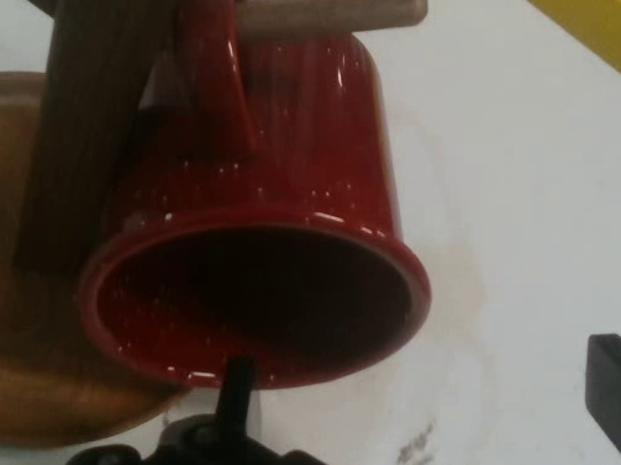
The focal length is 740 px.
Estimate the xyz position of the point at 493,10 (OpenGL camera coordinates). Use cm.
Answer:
(11.3, 13.9, -47.4)

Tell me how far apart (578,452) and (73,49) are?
279 mm

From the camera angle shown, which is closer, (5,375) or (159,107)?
(159,107)

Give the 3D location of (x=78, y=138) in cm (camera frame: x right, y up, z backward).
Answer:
(-6.2, 2.5, -20.0)

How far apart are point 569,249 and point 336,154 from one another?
0.245m

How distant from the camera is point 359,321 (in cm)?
23.5

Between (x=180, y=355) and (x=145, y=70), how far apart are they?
3.91 inches

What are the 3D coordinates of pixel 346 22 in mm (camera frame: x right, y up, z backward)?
(8, 48, -171)

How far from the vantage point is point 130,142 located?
204 mm

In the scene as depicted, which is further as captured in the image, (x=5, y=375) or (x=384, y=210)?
(x=5, y=375)

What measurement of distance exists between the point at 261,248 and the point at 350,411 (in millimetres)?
82

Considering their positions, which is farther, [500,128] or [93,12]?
[500,128]

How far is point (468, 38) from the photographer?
1.481 feet

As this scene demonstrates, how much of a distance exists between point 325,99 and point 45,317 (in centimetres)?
13.1

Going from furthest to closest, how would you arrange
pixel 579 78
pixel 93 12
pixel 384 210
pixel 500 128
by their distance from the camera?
pixel 579 78 > pixel 500 128 > pixel 384 210 > pixel 93 12

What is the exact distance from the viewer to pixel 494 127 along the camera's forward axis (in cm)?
42.3

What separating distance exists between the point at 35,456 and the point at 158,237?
11.6 centimetres

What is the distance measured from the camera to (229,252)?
10.59 inches

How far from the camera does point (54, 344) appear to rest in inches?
10.15

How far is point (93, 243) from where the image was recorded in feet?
0.818

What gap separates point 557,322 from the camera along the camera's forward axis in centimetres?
37.2

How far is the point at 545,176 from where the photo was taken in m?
0.419

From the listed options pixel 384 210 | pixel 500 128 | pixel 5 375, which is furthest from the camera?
pixel 500 128
